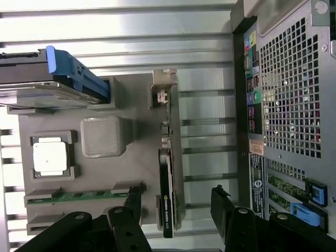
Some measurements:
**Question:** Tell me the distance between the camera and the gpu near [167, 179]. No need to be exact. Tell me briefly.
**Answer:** The depth is 0.21 m.

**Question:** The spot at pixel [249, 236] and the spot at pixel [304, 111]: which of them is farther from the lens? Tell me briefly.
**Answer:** It would be the spot at pixel [304, 111].

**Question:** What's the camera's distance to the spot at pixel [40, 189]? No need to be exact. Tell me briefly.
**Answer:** About 0.28 m from the camera.

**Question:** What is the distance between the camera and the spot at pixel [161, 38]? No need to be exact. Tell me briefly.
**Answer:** Maybe 0.29 m.

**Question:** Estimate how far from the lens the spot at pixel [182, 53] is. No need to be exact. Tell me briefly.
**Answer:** The depth is 0.29 m.

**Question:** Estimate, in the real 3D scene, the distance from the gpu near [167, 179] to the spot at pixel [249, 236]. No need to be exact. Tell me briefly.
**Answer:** approx 0.13 m

